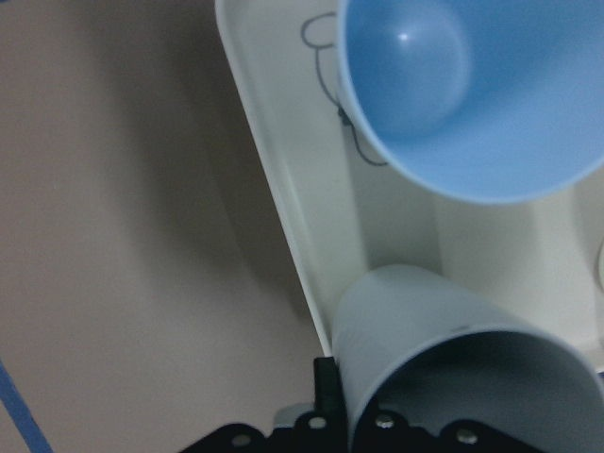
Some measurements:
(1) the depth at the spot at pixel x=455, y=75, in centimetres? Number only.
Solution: 17
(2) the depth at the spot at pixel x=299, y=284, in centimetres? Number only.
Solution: 19
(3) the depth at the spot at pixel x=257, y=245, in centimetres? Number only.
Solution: 19
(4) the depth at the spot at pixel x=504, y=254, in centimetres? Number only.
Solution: 20
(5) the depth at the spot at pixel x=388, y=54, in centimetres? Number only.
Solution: 17
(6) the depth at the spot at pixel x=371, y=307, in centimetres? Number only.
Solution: 16
